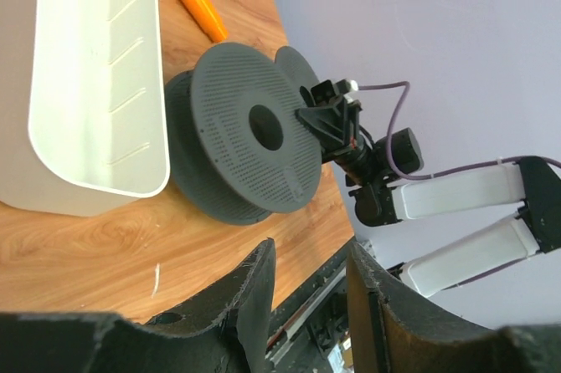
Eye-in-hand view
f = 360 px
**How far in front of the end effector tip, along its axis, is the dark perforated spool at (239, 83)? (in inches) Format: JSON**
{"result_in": 10.4}

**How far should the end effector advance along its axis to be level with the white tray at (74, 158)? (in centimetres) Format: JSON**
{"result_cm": 14.5}

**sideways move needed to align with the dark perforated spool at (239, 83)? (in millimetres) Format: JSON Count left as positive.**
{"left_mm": 79}

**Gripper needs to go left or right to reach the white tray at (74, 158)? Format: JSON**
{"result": "left"}

